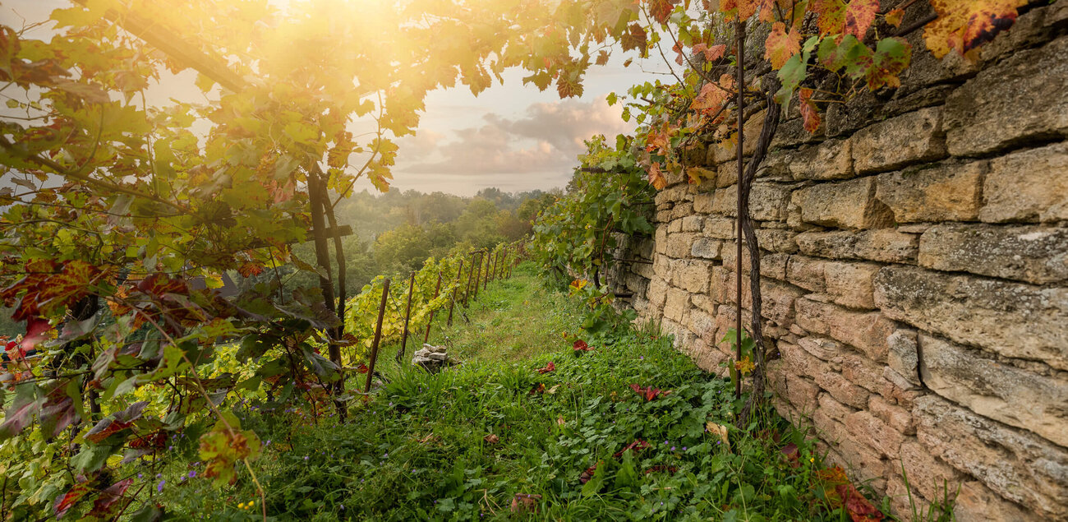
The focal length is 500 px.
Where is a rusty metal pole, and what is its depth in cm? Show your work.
Pixel: (741, 165)
Edge pixels: (738, 396), (741, 20)
Span in the image = sqrt((741 - 738)^2 + (396 - 20)^2) = 376 px
Real span: about 245.3 cm
Distance from the camera = focal length * real span / span in the image = 500 * 245.3 / 376 = 326.2 cm
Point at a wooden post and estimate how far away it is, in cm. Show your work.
Pixel: (377, 334)
Edge pixels: (365, 393), (388, 279)
Span in the image = sqrt((388 - 365)^2 + (393 - 279)^2) = 116 px
Real span: about 100.8 cm
Distance from the camera = focal length * real span / span in the image = 500 * 100.8 / 116 = 434.5 cm
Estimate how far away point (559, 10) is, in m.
2.87
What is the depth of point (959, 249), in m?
2.25
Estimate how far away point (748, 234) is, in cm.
341.0
